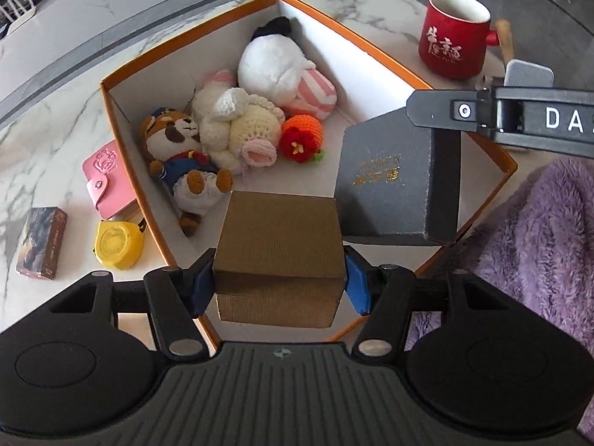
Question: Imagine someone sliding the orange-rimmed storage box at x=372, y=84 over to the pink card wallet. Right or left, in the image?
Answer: left

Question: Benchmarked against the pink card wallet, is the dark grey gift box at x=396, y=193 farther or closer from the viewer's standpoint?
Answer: closer

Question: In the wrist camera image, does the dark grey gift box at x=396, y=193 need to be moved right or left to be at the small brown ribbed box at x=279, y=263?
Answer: left

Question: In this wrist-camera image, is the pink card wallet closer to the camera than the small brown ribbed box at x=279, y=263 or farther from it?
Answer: farther

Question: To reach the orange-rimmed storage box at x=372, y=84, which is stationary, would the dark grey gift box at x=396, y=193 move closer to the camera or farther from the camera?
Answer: farther

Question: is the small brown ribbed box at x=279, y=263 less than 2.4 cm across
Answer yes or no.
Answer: No.

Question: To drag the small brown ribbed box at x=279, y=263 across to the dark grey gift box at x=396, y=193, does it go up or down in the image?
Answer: up

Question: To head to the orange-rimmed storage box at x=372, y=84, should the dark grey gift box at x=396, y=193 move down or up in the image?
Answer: up

